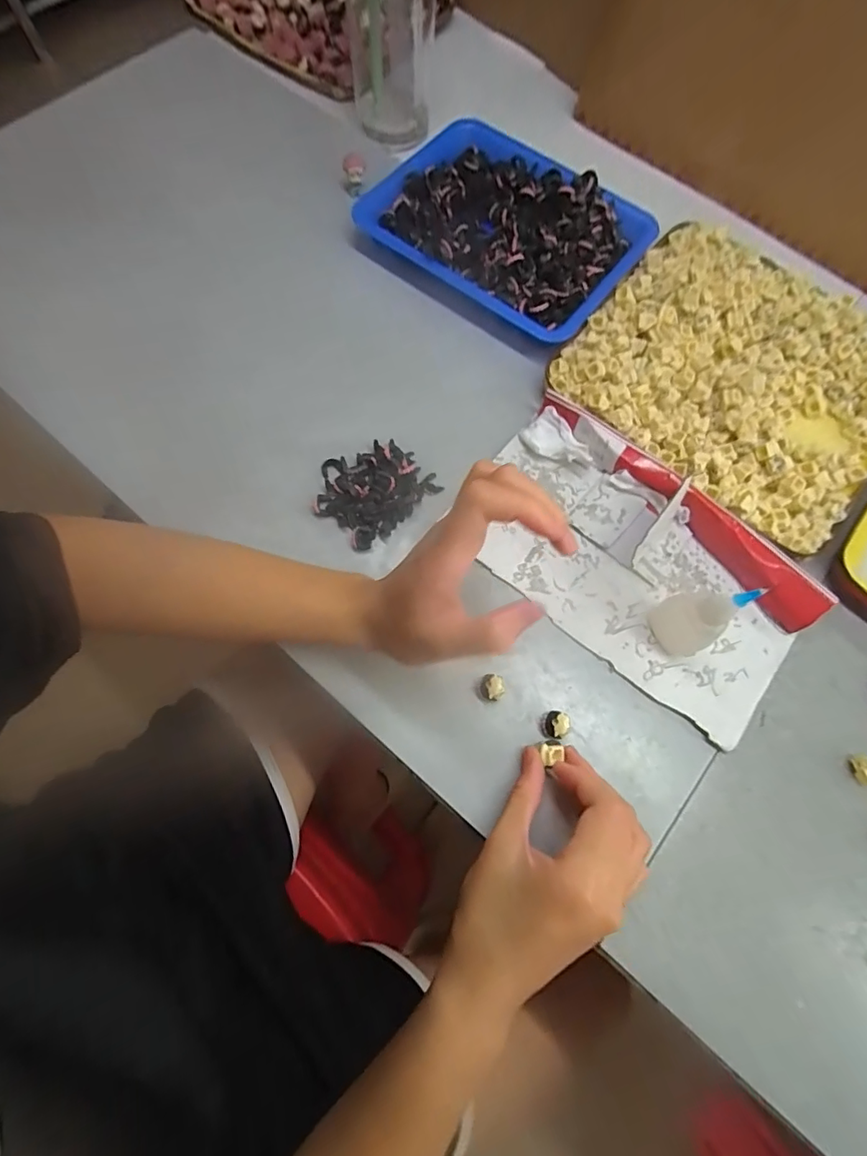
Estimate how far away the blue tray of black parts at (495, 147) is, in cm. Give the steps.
Edges: (401, 163), (611, 292)
Actual span: about 21.3 cm
Span in the image = sqrt((611 - 401)^2 + (292 - 163)^2) = 246 px
Focal length: about 500 px
Distance = focal length * actual span / span in the image = 500 * 21.3 / 246 = 43.3 cm
